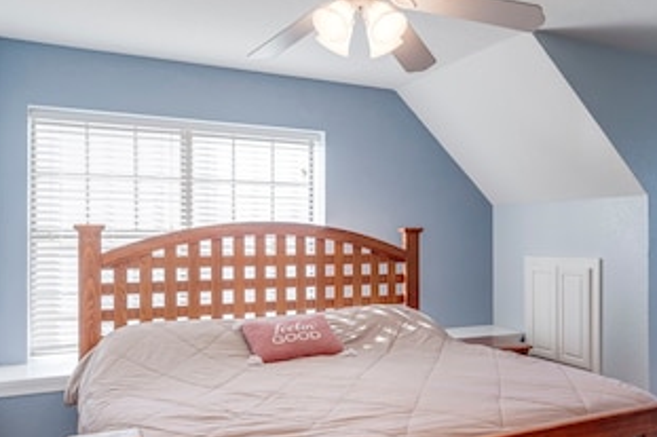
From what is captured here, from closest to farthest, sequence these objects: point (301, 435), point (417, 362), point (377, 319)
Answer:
point (301, 435)
point (417, 362)
point (377, 319)

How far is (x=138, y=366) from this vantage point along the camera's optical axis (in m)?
2.86

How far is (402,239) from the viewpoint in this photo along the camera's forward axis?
4.34m

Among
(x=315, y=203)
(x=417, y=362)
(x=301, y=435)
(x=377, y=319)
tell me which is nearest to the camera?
(x=301, y=435)

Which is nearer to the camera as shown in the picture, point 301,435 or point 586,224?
point 301,435

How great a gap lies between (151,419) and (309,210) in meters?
2.32

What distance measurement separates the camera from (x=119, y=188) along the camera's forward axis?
385 cm

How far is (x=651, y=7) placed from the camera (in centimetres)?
280

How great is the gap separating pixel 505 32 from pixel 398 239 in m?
1.67

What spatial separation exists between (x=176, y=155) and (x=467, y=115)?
186 cm

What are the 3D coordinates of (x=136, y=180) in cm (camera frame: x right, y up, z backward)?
(-110, 22, -387)

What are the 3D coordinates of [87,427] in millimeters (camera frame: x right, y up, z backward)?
(-846, -751, -2355)

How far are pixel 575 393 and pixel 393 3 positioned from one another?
1508mm

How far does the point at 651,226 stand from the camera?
3486mm

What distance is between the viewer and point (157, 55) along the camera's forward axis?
151 inches

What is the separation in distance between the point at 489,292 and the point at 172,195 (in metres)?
2.39

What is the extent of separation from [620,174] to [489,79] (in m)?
0.95

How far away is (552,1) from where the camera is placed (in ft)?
9.18

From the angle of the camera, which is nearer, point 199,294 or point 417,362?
point 417,362

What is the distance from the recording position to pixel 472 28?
3.19m

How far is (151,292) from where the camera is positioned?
11.6ft

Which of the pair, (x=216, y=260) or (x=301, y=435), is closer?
(x=301, y=435)

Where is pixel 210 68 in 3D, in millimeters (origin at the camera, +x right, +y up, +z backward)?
(-701, 912, -4011)
